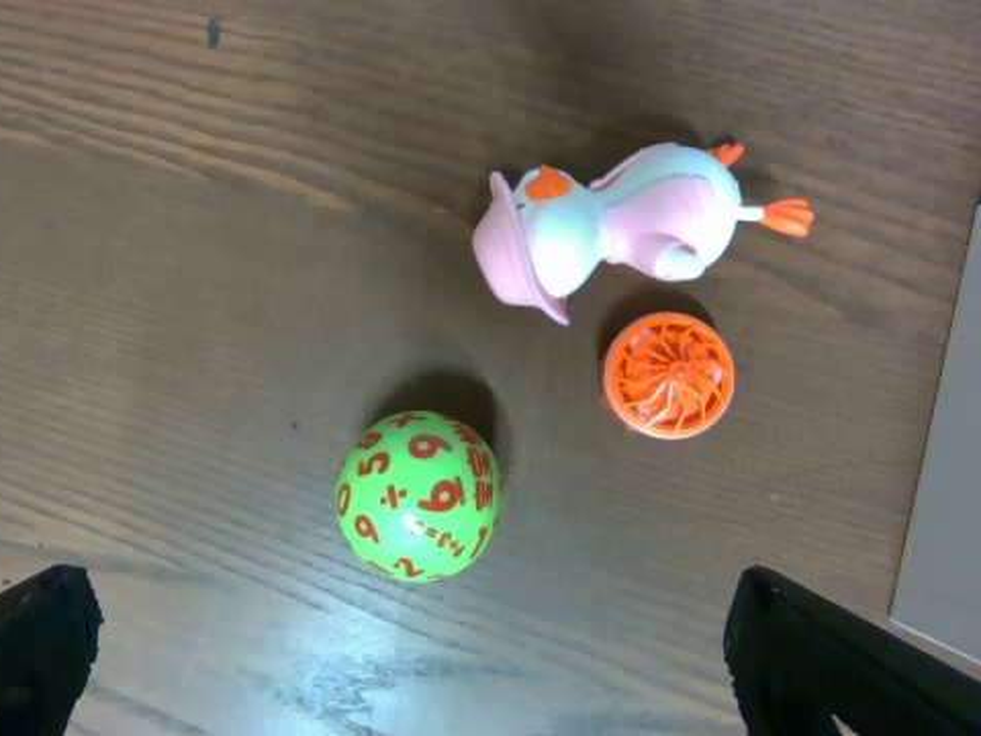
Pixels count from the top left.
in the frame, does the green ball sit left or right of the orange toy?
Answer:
left
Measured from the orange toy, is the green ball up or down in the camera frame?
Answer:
down
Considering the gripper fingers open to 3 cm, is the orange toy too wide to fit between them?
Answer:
yes
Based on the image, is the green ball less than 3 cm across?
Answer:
no
